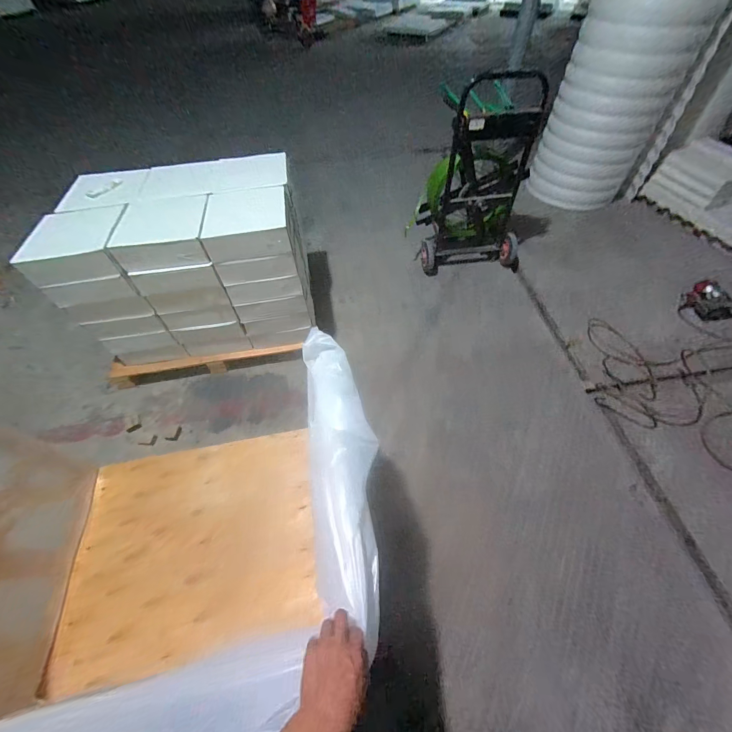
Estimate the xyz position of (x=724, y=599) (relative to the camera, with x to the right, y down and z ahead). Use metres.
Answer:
(1.343, 0.875, 1.233)

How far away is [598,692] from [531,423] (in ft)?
3.25

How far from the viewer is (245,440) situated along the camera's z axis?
1417 mm

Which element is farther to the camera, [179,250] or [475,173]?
[475,173]

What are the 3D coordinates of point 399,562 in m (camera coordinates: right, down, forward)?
(0.135, 0.802, 1.342)

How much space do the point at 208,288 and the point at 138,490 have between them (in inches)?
34.81

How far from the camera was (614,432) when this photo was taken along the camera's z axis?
5.229 feet

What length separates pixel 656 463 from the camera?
4.975 ft

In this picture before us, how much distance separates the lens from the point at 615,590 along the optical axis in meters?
1.26

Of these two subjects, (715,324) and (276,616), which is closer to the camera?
(276,616)

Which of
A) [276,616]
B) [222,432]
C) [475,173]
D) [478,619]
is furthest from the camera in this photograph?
[475,173]

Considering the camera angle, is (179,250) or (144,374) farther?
(144,374)

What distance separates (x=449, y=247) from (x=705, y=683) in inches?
88.75

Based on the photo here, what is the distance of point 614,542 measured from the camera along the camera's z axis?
1339mm

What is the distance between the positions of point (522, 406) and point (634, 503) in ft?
1.97

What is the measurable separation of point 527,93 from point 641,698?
2583 mm

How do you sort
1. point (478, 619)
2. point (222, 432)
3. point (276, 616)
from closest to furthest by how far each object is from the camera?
point (276, 616) < point (478, 619) < point (222, 432)

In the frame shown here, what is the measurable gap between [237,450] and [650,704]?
169.9 centimetres

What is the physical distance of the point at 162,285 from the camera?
1351 millimetres

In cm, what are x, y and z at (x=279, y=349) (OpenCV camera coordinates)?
(-44.9, -8.6, 171.2)

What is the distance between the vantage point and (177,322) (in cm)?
151.3

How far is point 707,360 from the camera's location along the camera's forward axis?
1672mm

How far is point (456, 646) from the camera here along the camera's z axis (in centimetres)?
116.3
